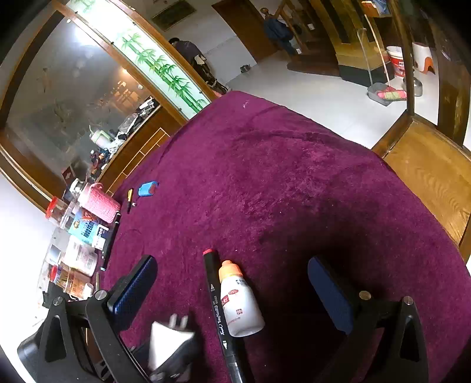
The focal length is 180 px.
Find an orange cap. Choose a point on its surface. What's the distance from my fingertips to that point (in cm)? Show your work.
Where the fingertips would meet: pixel (234, 252), depth: about 12.9 cm
Orange cap: pixel (229, 269), depth: about 14.9 cm
Ahead = object depth - fingertip depth = 14.9 - 12.9 = 2.0 cm
Right of the fingertips: about -0.4 cm
Down from the fingertips: about 2.1 cm
Total distance = sqrt(ahead^2 + right^2 + down^2) = sqrt(2.0^2 + (-0.4)^2 + 2.1^2) = 2.9 cm
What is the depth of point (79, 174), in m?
1.11
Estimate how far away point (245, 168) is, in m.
0.24
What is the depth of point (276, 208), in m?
0.18
